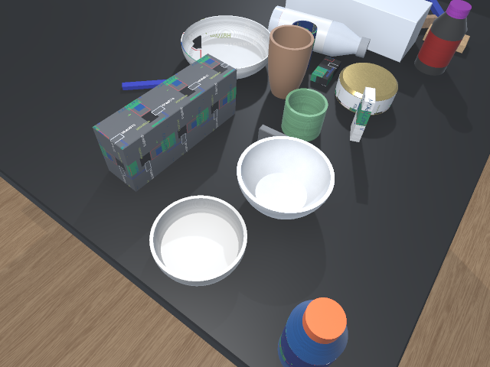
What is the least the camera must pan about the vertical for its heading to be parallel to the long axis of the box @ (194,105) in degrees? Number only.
36
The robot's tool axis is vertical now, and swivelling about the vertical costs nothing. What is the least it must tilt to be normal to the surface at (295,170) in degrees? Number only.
54
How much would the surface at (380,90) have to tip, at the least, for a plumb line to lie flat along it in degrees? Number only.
90
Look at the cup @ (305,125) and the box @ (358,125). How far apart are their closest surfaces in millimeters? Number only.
41
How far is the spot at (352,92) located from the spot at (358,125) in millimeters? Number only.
62
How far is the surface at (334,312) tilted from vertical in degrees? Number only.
90
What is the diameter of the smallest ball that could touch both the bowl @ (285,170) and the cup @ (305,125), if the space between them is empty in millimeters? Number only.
44
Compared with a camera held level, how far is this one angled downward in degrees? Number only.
53
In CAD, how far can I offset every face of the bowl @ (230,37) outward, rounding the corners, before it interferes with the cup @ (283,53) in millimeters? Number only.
12
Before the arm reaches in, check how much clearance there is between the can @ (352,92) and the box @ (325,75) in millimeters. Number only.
14
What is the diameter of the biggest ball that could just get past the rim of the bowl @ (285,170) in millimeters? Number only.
99
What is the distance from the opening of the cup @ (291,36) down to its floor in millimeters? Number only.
85
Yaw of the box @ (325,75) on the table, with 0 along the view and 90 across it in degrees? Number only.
27
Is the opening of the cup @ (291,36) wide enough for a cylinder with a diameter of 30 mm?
yes
